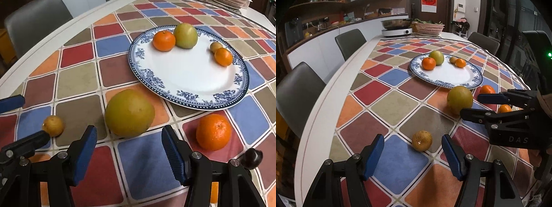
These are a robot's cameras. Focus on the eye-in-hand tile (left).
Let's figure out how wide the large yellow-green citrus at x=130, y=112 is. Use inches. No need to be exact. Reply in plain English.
Somewhere near 2 inches.
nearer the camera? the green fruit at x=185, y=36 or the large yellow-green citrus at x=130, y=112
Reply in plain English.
The large yellow-green citrus is closer.
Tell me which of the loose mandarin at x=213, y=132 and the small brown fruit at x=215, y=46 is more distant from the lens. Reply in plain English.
The small brown fruit is the more distant one.
